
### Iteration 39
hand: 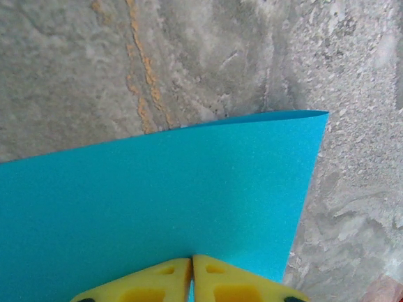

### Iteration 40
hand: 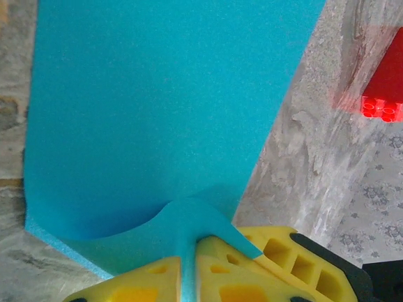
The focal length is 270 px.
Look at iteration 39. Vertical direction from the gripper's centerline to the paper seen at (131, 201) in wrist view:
up
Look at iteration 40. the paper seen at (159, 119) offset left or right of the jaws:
left 0.8 centimetres
